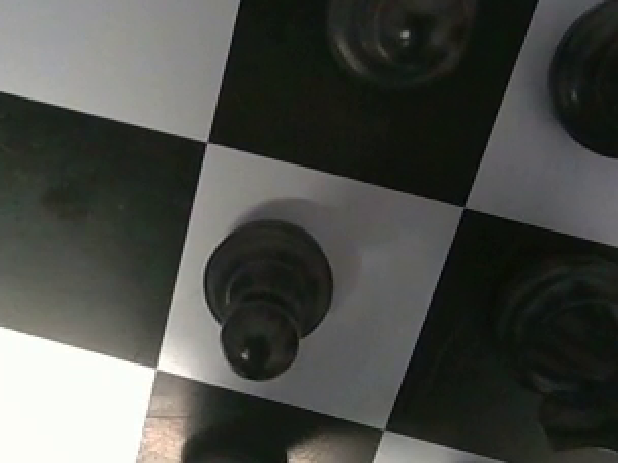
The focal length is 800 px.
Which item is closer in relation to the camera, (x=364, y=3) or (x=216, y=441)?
(x=364, y=3)

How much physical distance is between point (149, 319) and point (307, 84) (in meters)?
0.036

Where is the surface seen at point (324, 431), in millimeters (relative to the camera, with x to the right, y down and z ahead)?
(2, 27, 107)

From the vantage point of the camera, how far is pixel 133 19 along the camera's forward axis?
0.093 m

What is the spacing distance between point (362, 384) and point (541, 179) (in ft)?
0.110

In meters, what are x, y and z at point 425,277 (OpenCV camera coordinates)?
(0.014, 0.006, 0.101)

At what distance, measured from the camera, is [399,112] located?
0.312 feet

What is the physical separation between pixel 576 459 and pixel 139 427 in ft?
0.192

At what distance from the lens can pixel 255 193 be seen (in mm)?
98

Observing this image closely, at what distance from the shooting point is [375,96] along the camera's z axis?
9.5 cm

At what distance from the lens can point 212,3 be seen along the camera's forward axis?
9.2cm

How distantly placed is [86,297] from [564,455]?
0.217 feet

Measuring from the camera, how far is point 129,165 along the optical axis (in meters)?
0.097

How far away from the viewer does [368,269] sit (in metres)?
0.101

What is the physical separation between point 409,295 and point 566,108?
28 millimetres

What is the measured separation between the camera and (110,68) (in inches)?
3.70

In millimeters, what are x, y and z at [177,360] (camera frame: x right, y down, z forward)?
(-18, 17, 105)

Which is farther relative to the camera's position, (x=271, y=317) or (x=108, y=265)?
(x=108, y=265)

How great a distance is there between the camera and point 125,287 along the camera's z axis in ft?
0.334

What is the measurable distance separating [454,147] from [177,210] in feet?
0.111
